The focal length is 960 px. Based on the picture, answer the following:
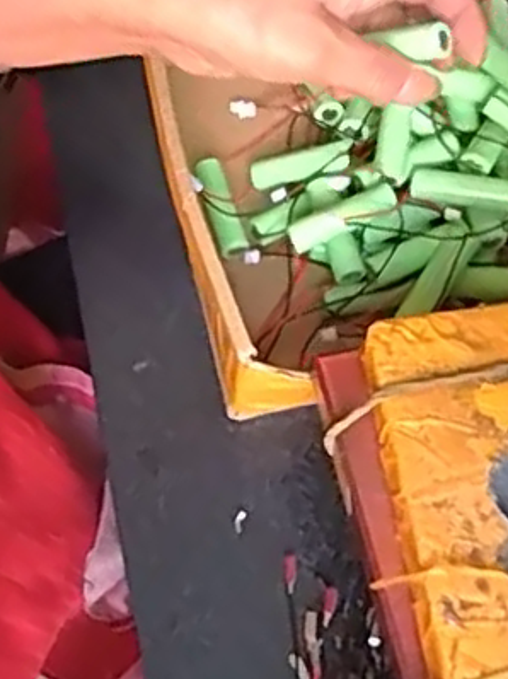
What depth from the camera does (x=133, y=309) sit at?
1.436ft

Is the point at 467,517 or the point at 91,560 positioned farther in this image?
the point at 91,560

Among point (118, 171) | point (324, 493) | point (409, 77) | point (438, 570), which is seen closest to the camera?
point (438, 570)

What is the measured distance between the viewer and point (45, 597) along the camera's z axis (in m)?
0.382

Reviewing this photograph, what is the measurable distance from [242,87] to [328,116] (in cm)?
5.0

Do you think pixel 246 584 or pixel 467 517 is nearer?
pixel 467 517

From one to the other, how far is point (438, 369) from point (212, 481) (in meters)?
0.123

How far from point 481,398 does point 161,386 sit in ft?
0.496

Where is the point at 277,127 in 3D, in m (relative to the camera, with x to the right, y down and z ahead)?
(0.012, -0.106, 0.469)

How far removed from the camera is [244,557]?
396 mm

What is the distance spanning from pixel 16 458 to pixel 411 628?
15.9cm

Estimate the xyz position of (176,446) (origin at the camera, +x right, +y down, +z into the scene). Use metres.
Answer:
(-0.033, 0.043, 0.413)

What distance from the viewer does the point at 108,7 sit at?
1.130 feet

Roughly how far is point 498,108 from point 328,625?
22.8cm

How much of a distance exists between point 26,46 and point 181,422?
16.9 cm

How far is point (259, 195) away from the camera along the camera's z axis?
45.1cm

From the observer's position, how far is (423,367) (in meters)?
0.326

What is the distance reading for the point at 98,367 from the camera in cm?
42.2

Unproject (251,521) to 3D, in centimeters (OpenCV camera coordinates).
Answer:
(-0.1, 7.2, 40.2)

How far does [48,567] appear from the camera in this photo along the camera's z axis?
38.8 centimetres

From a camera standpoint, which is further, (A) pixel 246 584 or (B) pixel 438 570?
(A) pixel 246 584

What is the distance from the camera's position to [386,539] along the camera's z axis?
0.321 metres

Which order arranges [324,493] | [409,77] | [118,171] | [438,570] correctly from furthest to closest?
[118,171]
[324,493]
[409,77]
[438,570]
